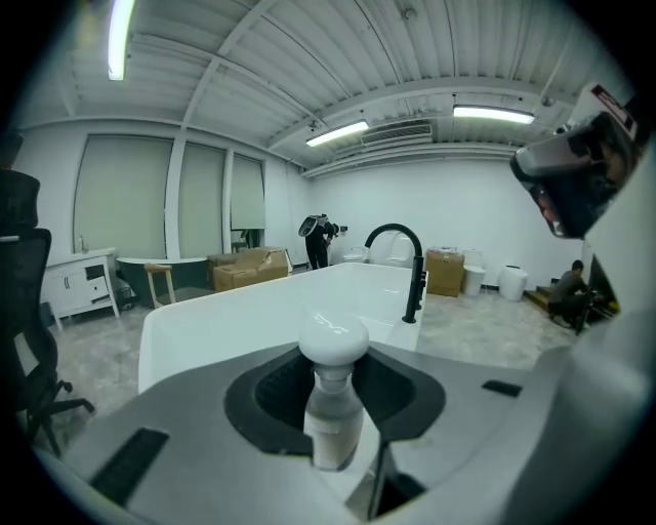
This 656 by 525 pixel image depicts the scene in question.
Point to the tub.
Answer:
[247, 313]

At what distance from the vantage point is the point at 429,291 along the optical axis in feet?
7.003

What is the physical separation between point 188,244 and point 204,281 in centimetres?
78.8

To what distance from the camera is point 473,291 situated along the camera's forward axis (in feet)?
6.149

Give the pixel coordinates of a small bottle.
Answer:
[330,391]

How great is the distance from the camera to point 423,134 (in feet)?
6.191

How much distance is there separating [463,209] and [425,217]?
0.754m

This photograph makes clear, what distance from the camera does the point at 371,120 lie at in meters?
2.029

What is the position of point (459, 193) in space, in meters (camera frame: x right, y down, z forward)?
(2.445, -1.303, 2.260)

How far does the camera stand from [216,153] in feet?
7.059

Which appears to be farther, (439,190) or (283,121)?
(439,190)

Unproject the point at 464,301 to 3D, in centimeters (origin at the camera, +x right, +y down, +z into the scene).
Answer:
(190.9, 55.9, 174.2)

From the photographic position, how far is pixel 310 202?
4100mm

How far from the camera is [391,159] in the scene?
9.133 ft

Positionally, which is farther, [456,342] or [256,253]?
[256,253]

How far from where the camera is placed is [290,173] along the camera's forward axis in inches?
135.90

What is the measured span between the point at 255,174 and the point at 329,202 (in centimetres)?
186.3

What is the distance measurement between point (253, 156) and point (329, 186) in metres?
1.927

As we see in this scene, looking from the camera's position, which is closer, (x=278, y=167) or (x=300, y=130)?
(x=300, y=130)
